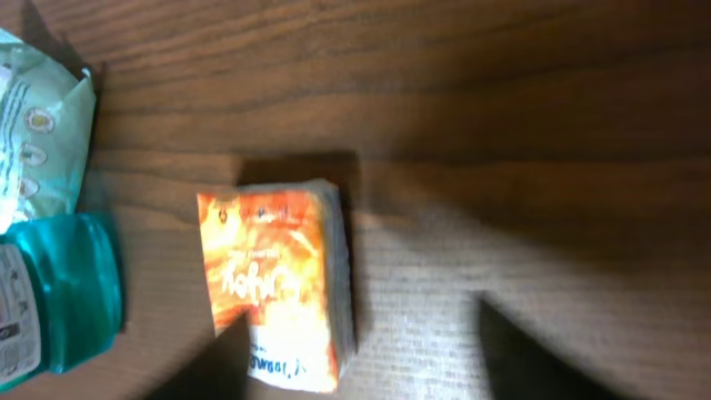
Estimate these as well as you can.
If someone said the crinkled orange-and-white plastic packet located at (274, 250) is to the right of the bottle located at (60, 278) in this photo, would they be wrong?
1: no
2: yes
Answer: 1
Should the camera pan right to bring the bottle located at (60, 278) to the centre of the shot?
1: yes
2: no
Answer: 2
